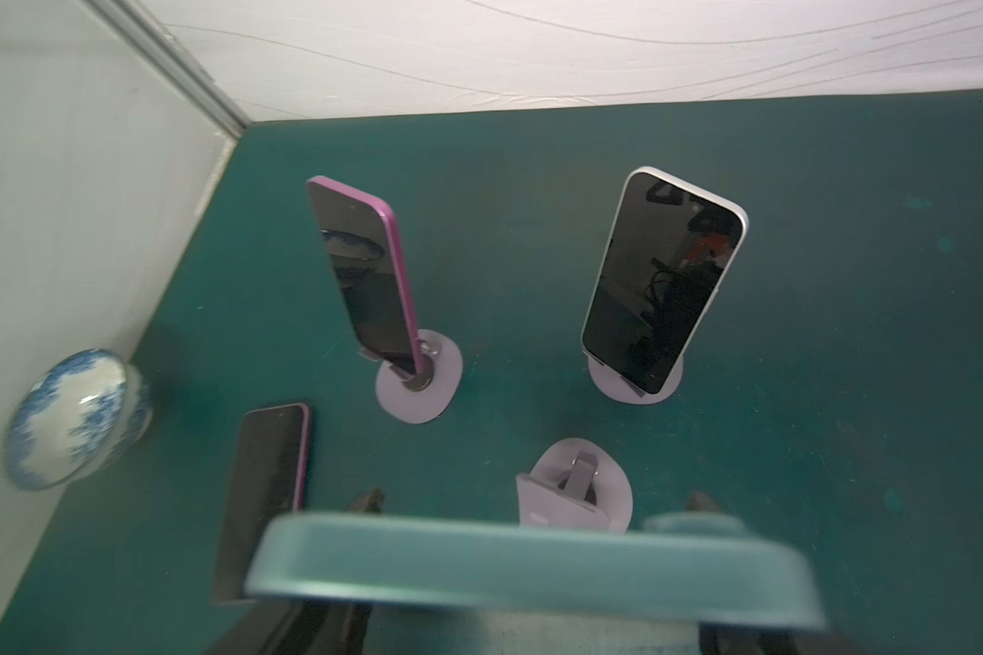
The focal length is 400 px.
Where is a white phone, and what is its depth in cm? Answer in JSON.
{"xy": [658, 283], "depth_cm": 24.9}
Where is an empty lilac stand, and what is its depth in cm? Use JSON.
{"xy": [612, 479], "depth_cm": 32.6}
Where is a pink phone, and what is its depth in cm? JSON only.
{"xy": [368, 277], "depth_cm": 26.6}
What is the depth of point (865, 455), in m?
0.303
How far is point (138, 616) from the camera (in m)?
0.349
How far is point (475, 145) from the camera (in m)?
0.507
